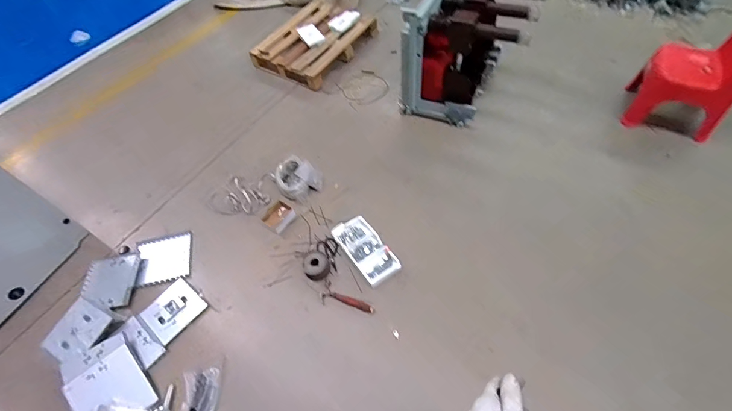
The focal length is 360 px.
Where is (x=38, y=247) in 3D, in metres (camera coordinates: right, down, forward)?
(-1.473, 0.191, 1.617)

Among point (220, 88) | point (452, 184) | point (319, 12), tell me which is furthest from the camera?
point (319, 12)

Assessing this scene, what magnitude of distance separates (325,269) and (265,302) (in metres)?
0.29

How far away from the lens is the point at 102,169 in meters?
2.14

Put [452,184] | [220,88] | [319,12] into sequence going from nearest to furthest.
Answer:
[452,184], [220,88], [319,12]

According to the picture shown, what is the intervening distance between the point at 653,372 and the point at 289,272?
1633mm

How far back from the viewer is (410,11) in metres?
1.64

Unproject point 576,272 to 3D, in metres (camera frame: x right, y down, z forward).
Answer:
(1.074, 0.341, 1.836)

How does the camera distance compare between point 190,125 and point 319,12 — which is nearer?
point 190,125

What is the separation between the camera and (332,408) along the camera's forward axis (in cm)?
131.6

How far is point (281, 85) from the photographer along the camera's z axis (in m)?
2.26

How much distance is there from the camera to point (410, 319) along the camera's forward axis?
141.9 cm

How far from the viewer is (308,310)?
1.49 m

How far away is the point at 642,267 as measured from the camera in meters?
1.69

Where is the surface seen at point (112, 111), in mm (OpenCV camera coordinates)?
(-1548, -576, 2192)

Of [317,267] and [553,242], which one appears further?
[553,242]

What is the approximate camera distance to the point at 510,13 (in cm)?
169.7

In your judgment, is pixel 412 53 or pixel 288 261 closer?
pixel 288 261

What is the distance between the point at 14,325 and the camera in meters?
1.51

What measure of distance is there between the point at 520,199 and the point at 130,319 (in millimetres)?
1940

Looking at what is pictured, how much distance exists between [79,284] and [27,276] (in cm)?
22.1

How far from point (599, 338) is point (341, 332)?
4.068 feet

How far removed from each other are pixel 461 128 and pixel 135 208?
179.6 cm
